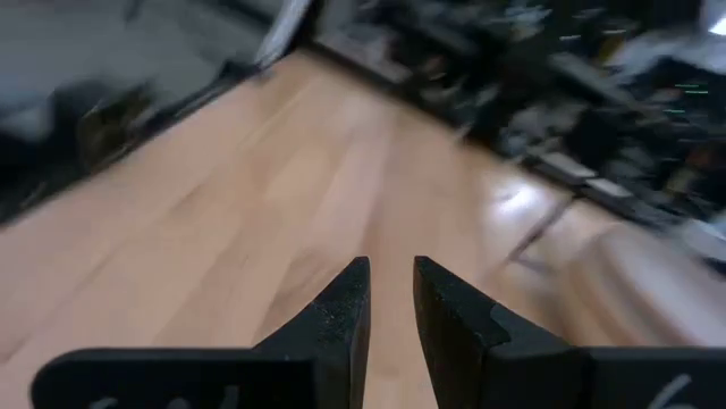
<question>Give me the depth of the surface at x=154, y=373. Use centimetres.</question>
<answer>Roughly 3.5 centimetres.</answer>
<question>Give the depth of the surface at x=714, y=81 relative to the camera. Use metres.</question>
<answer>Roughly 3.172 metres.</answer>
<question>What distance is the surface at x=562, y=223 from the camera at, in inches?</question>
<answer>Roughly 21.5 inches.</answer>
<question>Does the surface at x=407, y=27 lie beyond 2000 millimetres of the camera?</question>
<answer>No.</answer>
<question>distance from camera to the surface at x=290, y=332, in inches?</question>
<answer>Roughly 2.5 inches.</answer>
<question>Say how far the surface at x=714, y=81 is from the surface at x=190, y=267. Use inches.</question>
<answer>Roughly 176.3 inches.</answer>
